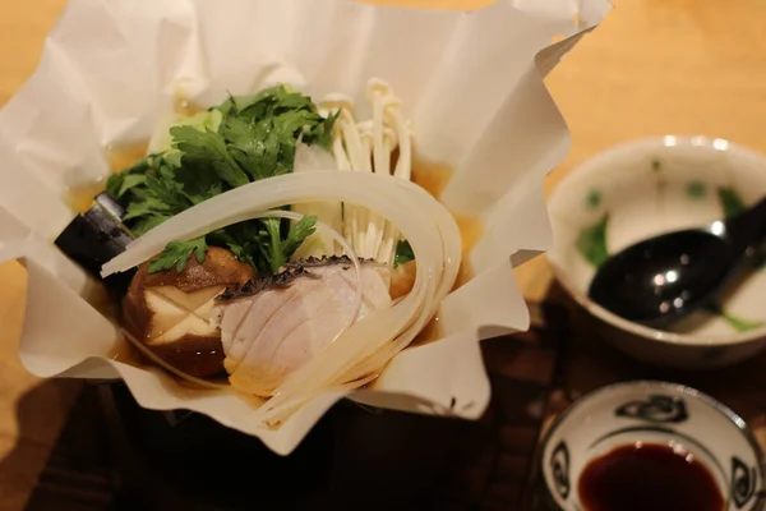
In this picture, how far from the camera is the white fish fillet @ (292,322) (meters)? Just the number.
0.422

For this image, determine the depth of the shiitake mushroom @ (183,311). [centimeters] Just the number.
43.2

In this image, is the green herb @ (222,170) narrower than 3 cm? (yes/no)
No.

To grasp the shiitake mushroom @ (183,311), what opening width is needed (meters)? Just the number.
0.044

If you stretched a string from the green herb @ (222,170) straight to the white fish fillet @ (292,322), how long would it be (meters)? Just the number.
0.072

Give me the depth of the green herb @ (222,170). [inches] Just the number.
18.1

